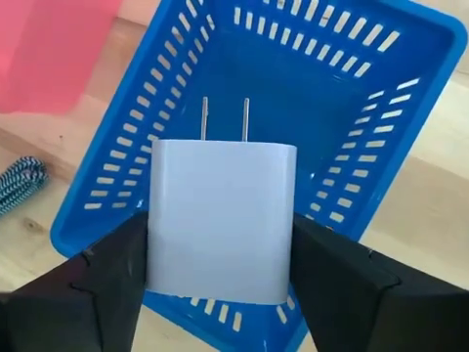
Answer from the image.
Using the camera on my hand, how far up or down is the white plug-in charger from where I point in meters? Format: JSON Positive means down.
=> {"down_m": -0.022}
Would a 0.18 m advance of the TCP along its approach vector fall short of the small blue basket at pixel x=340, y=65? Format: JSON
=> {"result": false}
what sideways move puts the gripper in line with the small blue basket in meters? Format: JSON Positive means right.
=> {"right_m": 0.066}
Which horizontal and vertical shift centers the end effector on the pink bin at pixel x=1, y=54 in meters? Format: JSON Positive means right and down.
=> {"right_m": -0.136, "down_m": -0.056}
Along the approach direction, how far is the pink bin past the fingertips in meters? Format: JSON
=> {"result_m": 0.126}
